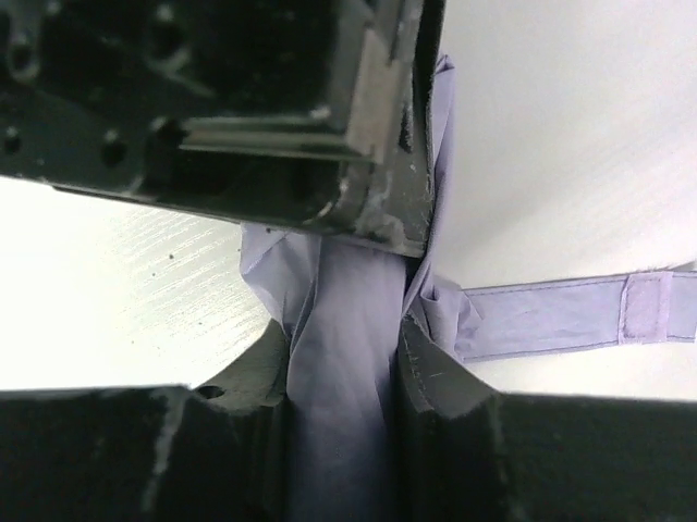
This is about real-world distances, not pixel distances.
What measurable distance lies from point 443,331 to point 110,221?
0.127 m

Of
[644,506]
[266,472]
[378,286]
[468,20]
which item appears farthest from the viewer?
[468,20]

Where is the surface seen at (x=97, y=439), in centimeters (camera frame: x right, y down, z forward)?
(-1.9, 1.4, 3.3)

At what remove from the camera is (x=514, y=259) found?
6.93 inches

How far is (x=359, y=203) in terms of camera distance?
0.203 feet

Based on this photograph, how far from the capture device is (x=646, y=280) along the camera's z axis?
18.5 centimetres

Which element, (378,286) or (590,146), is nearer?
(378,286)

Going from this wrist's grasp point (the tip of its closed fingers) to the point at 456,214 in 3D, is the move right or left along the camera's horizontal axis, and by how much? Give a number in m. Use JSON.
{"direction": "right", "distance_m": 0.044}

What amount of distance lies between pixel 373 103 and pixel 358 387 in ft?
0.179

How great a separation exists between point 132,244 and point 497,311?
0.144m

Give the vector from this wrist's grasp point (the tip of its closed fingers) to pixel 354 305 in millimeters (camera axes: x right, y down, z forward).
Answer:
(3, -8, -61)

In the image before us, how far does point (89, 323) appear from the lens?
0.160 m

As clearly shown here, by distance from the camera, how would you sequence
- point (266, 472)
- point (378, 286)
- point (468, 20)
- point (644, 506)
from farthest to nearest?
point (468, 20)
point (378, 286)
point (266, 472)
point (644, 506)

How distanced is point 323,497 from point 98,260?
0.403 feet

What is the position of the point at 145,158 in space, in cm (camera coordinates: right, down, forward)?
(-2.4, -1.2, 5.1)

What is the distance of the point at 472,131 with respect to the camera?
16.3 centimetres

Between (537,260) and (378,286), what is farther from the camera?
(537,260)

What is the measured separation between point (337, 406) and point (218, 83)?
6.0 centimetres

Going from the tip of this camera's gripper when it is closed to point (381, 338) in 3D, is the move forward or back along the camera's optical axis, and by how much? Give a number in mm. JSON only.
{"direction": "back", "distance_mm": 57}

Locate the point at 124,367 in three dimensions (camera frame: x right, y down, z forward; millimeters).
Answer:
(-86, 41, 165)

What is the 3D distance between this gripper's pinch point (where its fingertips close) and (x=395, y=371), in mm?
59

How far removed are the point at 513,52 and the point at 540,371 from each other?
132 millimetres

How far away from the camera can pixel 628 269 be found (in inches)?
7.22

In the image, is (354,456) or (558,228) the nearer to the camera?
(354,456)

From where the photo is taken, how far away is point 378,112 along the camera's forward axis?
0.055 m

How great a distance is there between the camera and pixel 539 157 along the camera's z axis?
16.8 cm

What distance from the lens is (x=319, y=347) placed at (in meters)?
0.084
